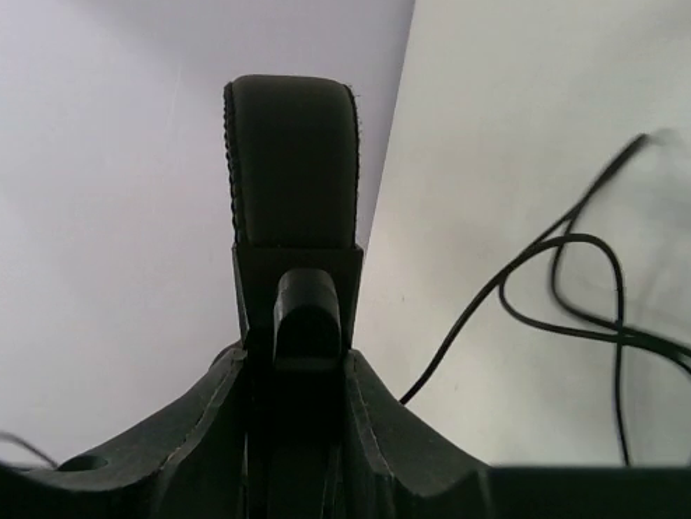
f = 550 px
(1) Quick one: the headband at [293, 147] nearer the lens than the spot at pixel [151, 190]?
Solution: yes
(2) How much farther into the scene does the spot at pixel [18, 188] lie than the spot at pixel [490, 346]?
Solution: 0.387 meters
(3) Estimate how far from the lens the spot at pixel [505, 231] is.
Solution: 0.397 meters
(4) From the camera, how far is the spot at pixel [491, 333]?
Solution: 0.393 meters
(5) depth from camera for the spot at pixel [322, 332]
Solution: 0.115 meters
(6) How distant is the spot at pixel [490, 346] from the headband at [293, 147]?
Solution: 0.301 meters
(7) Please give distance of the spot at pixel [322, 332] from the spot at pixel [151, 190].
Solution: 0.783 meters
